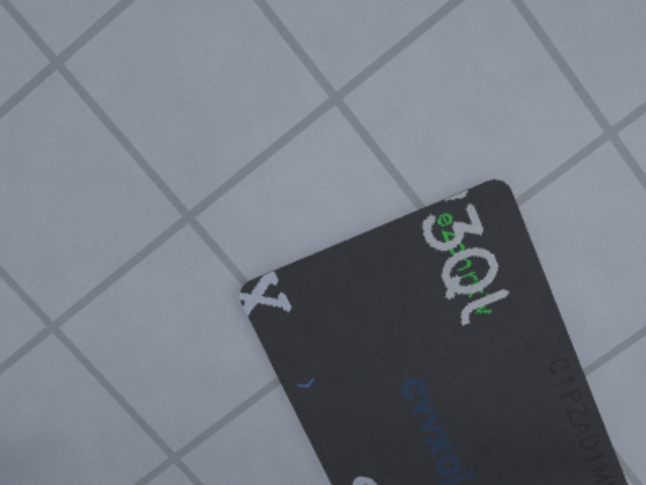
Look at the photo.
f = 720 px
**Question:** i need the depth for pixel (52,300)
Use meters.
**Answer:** 0.141 meters from the camera.

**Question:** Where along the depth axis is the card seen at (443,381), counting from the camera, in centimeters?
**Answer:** 13.6 centimeters from the camera.

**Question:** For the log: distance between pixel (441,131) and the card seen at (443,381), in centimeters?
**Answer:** 4.7 centimeters or so.

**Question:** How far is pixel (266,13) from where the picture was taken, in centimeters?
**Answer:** The camera is 12.5 centimeters from pixel (266,13).

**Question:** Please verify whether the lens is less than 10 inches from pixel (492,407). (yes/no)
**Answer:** yes

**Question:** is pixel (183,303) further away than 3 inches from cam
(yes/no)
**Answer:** yes

